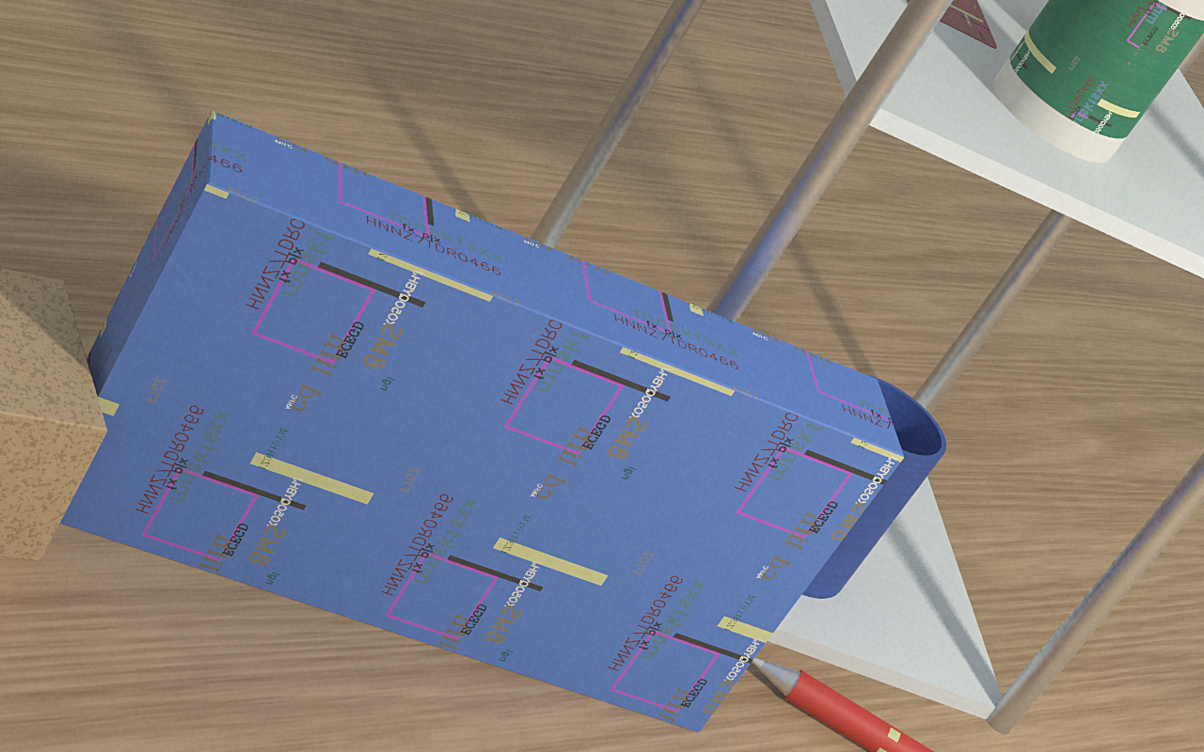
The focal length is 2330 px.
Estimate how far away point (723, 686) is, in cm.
110.1
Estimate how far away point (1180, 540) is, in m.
1.560
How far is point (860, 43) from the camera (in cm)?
108.7
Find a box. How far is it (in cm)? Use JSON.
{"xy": [466, 432], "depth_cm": 99.7}
